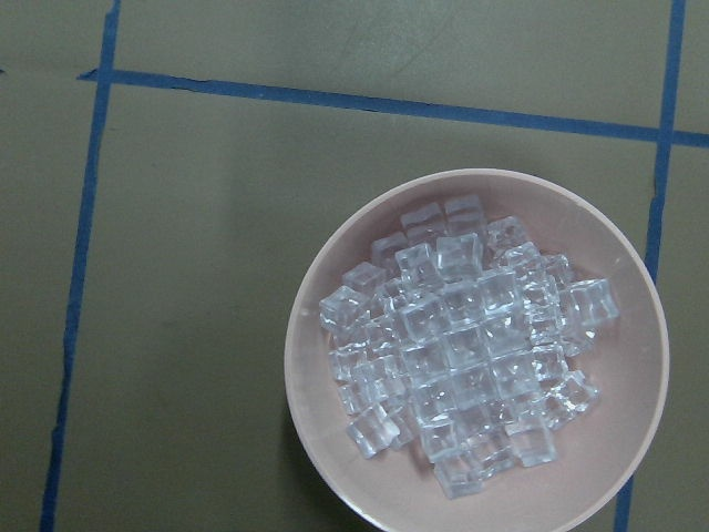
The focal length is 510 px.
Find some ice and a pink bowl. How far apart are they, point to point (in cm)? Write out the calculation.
Ice: at (372, 431), depth ~ 31.9 cm
Pink bowl: at (392, 490), depth ~ 30.3 cm
Gap in the image plane ~ 3.2 cm
Depth gap = 31.9 - 30.3 = 1.6 cm
Distance = sqrt(gap in the image plane**2 + depth gap**2) = sqrt(3.2**2 + 1.6**2) = 3.6 cm
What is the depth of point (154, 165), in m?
0.37
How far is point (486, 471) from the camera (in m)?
0.32
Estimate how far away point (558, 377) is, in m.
0.32
